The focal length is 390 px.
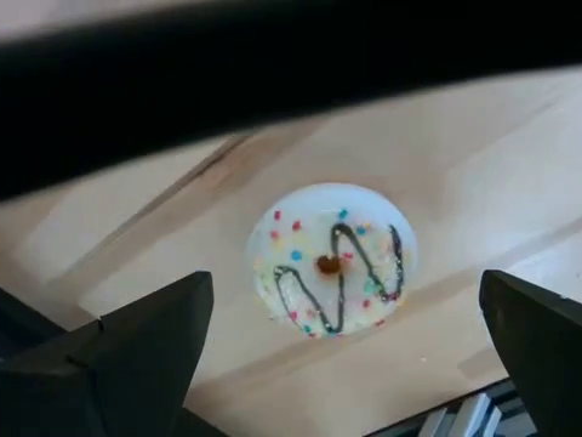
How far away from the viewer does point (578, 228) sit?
0.116 metres

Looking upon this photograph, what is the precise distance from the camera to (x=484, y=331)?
0.144 metres

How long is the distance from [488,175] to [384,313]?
2.04 inches

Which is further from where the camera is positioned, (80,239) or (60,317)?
(60,317)

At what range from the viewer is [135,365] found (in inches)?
2.80

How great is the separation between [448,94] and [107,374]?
0.096 metres

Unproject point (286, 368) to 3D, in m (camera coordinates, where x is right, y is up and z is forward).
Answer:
(-0.002, -0.063, 0.165)

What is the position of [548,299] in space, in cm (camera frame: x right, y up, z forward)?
(5.6, -1.7, 8.1)

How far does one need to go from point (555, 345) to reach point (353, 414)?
0.418 feet

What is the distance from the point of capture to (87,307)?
156 millimetres

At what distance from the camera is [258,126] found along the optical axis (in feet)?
0.358

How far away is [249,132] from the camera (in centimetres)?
11.0

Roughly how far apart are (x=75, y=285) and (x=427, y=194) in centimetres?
12.9

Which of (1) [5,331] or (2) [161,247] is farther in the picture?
(1) [5,331]

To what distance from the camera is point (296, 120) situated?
0.107 m

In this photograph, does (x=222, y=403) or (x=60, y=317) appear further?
(x=222, y=403)

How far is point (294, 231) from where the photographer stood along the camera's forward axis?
0.365ft
